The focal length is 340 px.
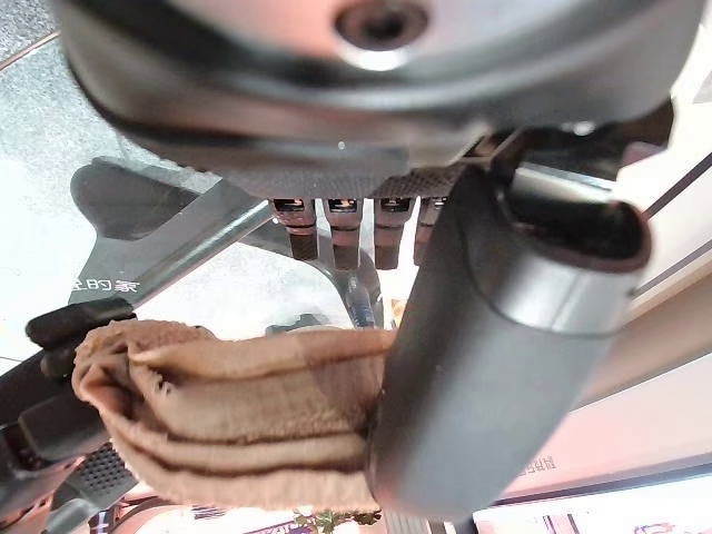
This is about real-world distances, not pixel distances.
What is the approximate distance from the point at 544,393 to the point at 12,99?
2.849 feet

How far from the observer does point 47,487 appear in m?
0.141

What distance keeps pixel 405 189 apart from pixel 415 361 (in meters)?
0.045

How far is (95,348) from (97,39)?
15.3 centimetres

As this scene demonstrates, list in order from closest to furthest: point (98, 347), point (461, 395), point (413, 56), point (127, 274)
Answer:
point (413, 56)
point (461, 395)
point (98, 347)
point (127, 274)

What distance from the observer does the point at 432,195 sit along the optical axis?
0.097m

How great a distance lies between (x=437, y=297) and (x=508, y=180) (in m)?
0.025

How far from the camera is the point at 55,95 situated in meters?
0.564

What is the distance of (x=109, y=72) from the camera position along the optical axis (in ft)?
0.149

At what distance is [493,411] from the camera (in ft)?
0.227

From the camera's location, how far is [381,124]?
53mm

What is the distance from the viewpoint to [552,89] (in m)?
0.046

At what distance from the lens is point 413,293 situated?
77 millimetres

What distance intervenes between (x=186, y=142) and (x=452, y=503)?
10.4 centimetres

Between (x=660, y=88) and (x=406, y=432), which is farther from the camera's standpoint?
(x=406, y=432)

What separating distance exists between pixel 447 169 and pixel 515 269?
0.116ft

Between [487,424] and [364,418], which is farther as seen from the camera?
[364,418]

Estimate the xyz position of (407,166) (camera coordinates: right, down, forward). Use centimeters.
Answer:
(0.7, -2.2, 6.4)

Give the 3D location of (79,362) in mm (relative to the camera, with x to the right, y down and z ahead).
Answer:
(-129, 35, 147)

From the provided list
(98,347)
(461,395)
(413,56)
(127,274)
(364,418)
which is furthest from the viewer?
(127,274)

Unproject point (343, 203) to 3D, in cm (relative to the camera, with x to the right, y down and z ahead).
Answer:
(-1.1, -2.9, 12.3)

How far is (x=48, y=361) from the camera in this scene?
0.162 m

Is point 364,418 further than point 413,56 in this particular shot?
Yes
